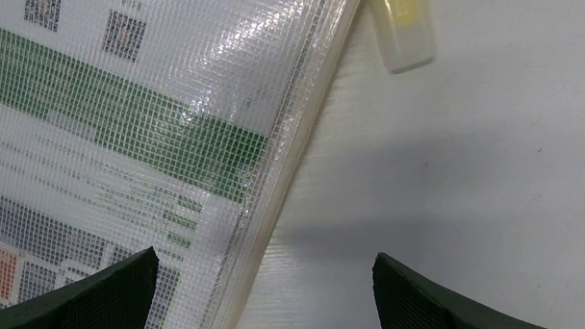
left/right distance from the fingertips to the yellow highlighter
Right: 2.3 inches.

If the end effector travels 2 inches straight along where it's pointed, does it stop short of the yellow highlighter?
Yep.

